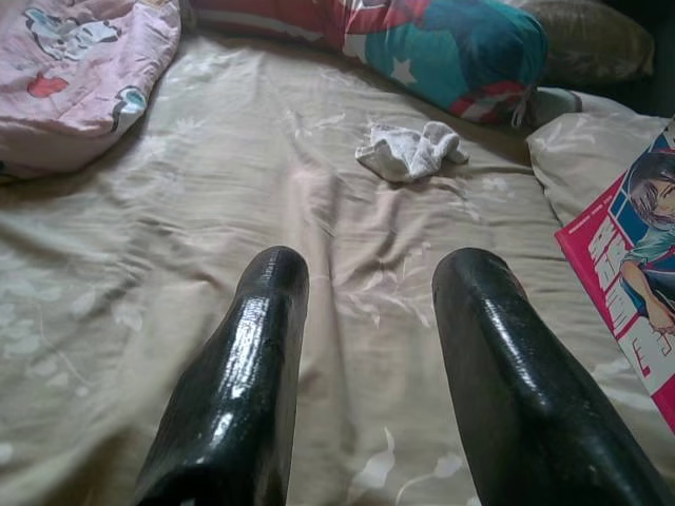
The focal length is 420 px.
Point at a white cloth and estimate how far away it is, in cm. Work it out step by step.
Pixel: (411, 151)
Opposite edges: (355, 156), (460, 149)
Size in the image = √((460 − 355)² + (156 − 149)²) = 105 px
True size ≈ 18.3 cm
Distance from the camera = focal length × true size / size in the image = 420 × 18.3 / 105 = 73.2 cm
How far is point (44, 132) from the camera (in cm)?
50.8
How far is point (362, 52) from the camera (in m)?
0.87
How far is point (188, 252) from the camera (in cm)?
47.4
